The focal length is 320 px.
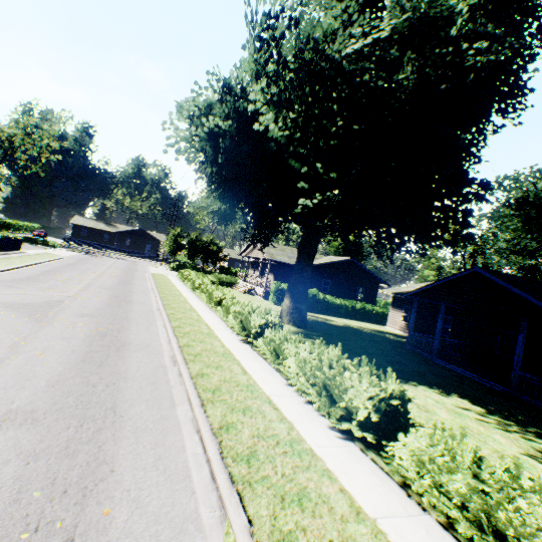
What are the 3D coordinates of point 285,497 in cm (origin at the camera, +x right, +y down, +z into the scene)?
(20, 333, 499)

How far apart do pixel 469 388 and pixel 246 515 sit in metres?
14.3

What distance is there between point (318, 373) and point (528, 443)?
6.85m

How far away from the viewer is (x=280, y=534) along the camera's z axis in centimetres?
429

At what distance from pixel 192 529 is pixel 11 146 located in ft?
234

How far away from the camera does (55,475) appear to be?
4.40 m

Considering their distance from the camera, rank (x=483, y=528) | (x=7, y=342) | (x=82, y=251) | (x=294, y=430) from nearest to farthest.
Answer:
(x=483, y=528) → (x=294, y=430) → (x=7, y=342) → (x=82, y=251)

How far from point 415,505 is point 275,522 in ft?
8.50

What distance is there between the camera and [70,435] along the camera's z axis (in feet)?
17.4

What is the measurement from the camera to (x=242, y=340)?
554 inches

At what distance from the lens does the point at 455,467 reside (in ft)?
19.1

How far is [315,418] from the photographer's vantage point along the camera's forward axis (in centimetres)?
802

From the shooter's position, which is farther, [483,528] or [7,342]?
[7,342]

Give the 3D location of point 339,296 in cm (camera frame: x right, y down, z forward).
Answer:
(810, 295, 3921)

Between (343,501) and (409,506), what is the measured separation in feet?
3.81

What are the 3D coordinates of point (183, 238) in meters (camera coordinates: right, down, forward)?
(-14.69, -5.51, 52.30)

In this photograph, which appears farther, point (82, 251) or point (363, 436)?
point (82, 251)

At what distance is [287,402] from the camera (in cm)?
851

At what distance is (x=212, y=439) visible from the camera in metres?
6.01

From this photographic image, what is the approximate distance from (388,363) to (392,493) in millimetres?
11586

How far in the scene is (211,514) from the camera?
14.6 ft

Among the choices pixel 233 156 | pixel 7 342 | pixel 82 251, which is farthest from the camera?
pixel 82 251

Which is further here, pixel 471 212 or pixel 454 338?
pixel 454 338
